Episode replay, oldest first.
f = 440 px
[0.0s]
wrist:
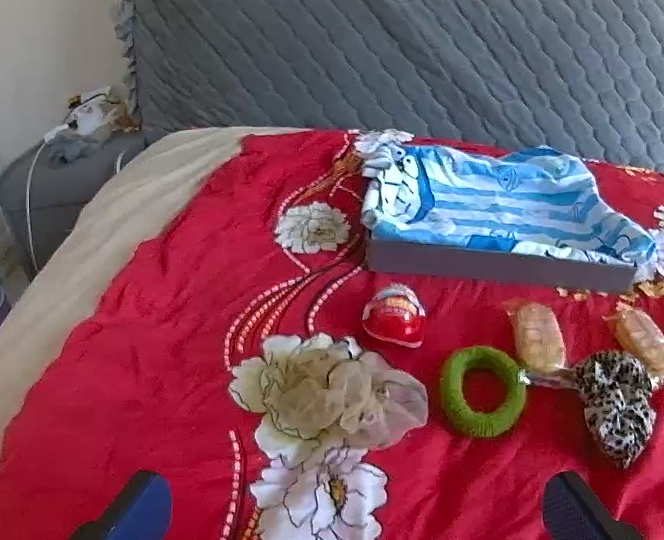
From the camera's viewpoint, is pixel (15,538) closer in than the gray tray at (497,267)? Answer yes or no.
yes
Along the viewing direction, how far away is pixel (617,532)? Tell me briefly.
Maybe 0.065 m.
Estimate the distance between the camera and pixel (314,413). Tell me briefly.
Looks like 0.307 m.
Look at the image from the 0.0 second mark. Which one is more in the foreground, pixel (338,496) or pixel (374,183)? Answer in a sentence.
The nearer one is pixel (338,496).
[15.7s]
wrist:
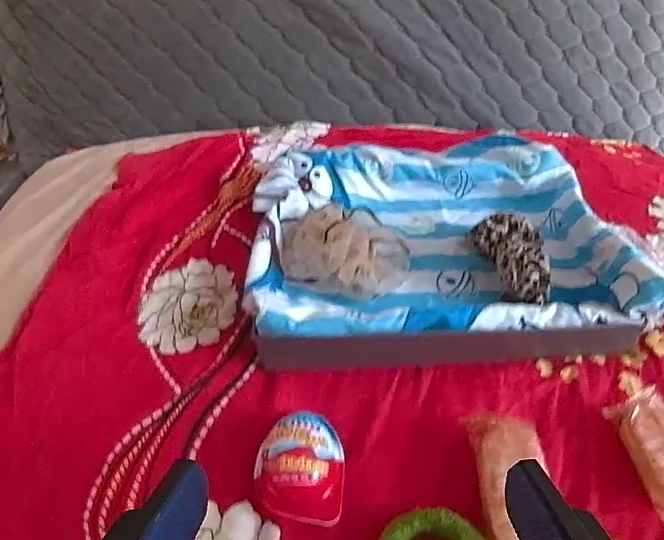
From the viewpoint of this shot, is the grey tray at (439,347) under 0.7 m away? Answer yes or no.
yes
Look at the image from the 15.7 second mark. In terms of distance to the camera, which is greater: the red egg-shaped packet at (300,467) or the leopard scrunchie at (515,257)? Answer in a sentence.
It would be the leopard scrunchie.
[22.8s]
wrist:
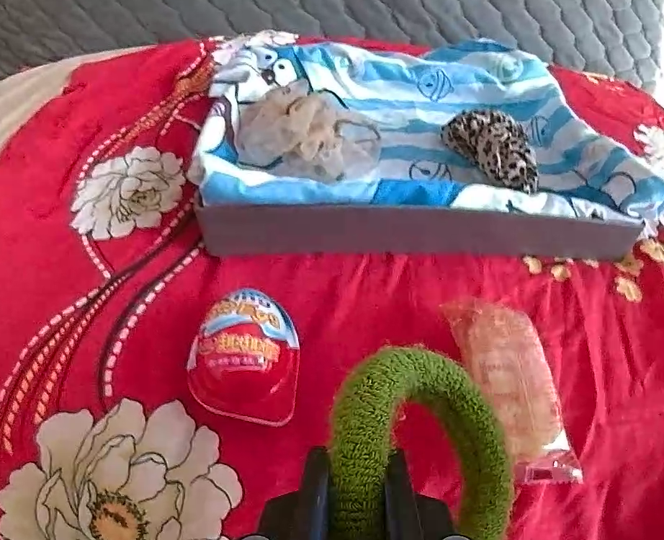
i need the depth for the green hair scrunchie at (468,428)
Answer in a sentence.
That's 0.125 m.
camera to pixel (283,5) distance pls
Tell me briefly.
0.568 m or so.
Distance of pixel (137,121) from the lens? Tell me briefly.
Depth: 0.369 m.
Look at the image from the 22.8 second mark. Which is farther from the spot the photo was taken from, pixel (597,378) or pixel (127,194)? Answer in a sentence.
Pixel (127,194) is farther.
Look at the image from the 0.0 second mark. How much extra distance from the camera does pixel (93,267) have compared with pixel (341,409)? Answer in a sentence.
Depth difference is 0.213 m.
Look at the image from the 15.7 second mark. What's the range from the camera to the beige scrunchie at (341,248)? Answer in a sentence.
Its depth is about 0.341 m.
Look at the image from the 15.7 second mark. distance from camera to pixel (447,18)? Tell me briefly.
Maybe 0.570 m.
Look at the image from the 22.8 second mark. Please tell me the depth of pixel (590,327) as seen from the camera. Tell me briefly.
Roughly 0.244 m from the viewpoint.
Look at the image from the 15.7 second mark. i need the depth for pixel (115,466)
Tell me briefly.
About 0.257 m from the camera.
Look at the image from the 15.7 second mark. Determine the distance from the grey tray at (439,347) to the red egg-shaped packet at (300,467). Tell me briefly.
Around 0.131 m, point to point.
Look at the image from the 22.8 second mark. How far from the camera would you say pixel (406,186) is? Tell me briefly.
Around 0.253 m.
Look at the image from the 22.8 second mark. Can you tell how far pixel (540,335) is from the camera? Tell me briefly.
About 0.242 m from the camera.
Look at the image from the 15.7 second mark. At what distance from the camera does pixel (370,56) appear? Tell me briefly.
Around 0.618 m.
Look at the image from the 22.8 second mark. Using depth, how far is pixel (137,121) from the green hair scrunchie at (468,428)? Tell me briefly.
approx 0.379 m
